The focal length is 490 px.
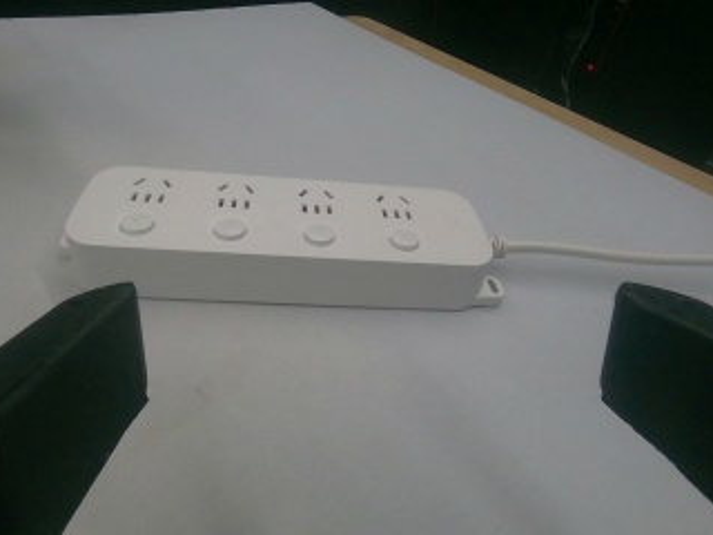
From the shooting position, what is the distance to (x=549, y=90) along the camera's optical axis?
1939 millimetres

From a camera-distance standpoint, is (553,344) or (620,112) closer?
(553,344)

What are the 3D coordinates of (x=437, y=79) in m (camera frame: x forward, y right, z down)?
(0.530, 0.087, -0.204)

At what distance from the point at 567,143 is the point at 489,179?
12.6cm

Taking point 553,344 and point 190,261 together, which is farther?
point 553,344

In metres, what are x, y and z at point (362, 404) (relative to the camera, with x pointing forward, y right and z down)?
(0.202, 0.002, 0.057)

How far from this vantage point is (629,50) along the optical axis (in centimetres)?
174.5

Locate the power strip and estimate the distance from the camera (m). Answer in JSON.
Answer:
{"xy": [279, 237], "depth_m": 0.227}

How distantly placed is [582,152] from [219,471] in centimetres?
40.1

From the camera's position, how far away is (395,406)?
0.205 meters

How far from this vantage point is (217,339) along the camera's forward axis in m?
0.214

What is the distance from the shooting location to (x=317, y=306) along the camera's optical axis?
0.240 metres

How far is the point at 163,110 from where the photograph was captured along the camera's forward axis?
0.371 m

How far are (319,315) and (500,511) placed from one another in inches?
4.39

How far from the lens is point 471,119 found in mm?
457

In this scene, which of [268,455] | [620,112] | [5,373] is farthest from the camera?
[620,112]

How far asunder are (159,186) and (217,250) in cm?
6.0

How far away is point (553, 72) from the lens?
6.214 feet
